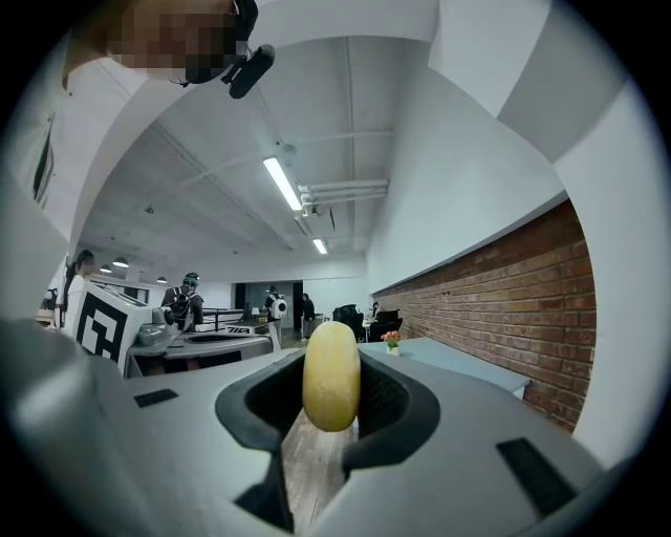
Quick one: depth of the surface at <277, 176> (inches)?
74.1 in.
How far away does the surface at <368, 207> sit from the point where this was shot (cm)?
314.4 cm.
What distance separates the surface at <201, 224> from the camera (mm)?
3809 mm.
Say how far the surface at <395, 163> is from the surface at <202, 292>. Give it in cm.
740.0 cm.
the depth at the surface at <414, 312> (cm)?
185.8 cm.
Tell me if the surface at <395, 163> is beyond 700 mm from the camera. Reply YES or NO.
YES.
